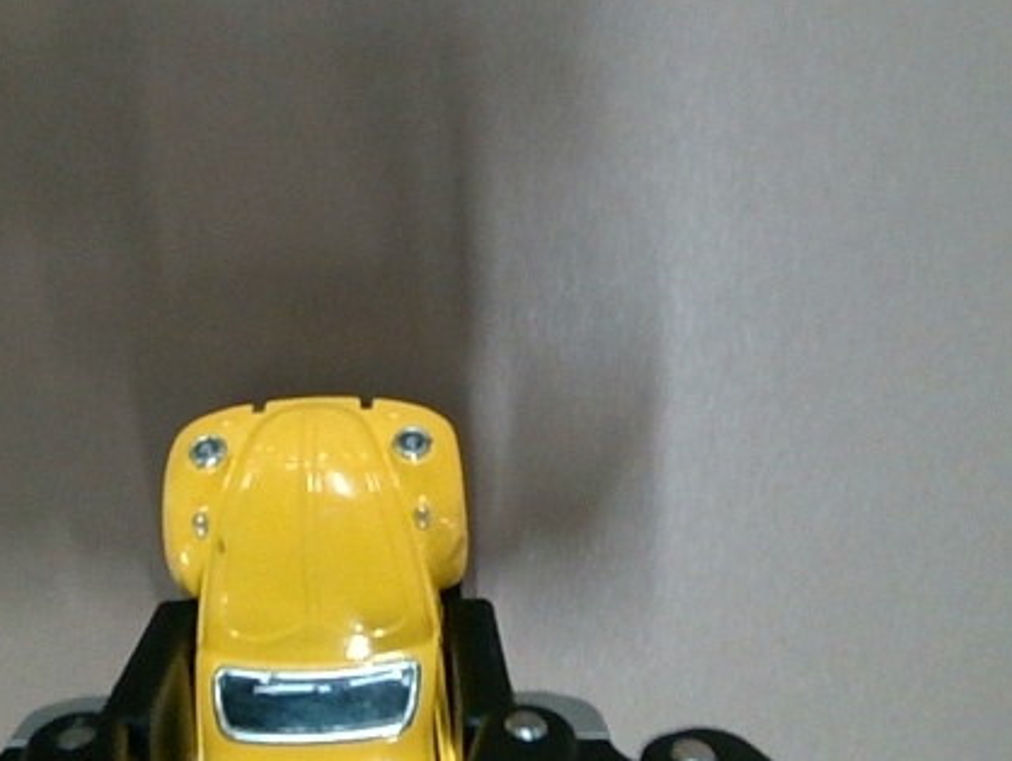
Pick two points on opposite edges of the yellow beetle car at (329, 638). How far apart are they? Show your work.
Actual size ≈ 3.2 cm
Opposite edges: (199, 638), (439, 638)
Apparent size = 439 − 199 = 240 px
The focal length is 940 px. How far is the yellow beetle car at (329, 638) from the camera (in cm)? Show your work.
Depth = focal length × actual size / apparent size = 940 × 3.2 / 240 = 12.5 cm
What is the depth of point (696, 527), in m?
0.155
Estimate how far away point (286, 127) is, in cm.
14.5
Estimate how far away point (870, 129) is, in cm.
14.1
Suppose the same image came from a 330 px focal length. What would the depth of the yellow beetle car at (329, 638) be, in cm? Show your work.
Depth = focal length × actual size / apparent size = 330 × 3.2 / 240 = 4.4 cm
